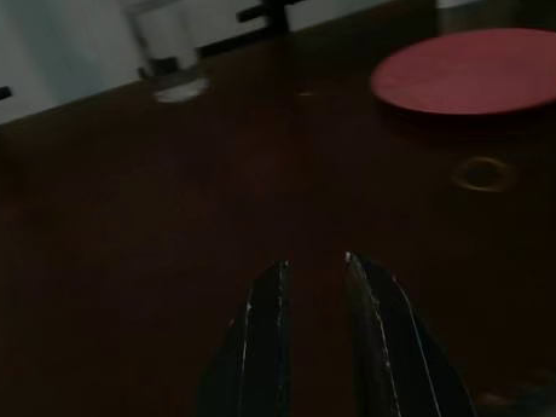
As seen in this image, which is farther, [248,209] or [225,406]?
[248,209]

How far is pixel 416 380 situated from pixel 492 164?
1.087 feet

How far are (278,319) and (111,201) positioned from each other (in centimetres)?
40.9

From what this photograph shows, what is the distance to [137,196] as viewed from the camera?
1.503ft

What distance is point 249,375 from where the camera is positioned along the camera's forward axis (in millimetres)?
73

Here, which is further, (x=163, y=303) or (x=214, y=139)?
(x=214, y=139)

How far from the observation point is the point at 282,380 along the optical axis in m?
0.07

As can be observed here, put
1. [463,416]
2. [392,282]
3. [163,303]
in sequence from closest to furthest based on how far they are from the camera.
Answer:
[463,416], [392,282], [163,303]

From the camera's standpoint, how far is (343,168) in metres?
0.41

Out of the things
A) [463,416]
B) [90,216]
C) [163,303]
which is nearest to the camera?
[463,416]

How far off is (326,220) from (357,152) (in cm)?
9.4

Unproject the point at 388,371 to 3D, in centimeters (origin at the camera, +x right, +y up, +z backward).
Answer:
(1.7, -2.5, -7.4)

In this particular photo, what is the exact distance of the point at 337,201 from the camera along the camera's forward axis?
37.7cm

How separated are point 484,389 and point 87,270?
0.29 m

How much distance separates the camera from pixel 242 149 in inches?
18.99

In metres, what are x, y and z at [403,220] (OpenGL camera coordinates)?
(0.087, -0.009, -0.342)

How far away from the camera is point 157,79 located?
62.4cm

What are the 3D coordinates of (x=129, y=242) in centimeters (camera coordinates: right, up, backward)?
(-12.0, -2.8, -40.0)

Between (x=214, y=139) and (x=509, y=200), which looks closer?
(x=509, y=200)

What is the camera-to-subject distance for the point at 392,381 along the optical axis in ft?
0.24

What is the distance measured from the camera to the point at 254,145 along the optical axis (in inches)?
19.05

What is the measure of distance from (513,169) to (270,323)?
12.89 inches

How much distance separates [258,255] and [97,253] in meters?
0.14
